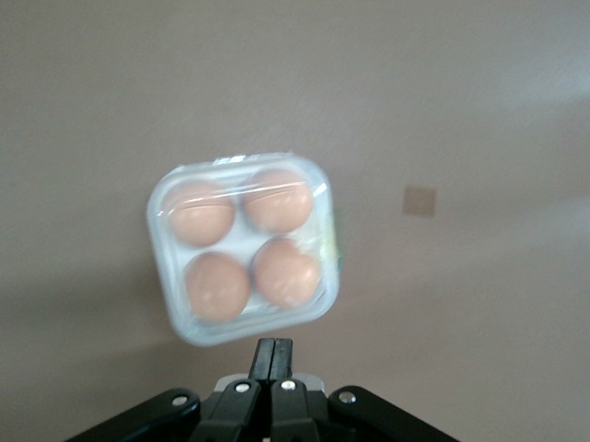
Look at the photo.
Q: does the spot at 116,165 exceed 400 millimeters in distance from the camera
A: Nope.
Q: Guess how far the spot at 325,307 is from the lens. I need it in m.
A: 0.257 meters from the camera.
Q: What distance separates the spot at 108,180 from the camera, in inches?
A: Depth: 9.2 inches.
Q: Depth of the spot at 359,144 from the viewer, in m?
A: It's roughly 0.279 meters from the lens.
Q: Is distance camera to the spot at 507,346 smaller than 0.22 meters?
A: Nope.
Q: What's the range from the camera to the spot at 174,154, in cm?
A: About 24.4 centimeters.
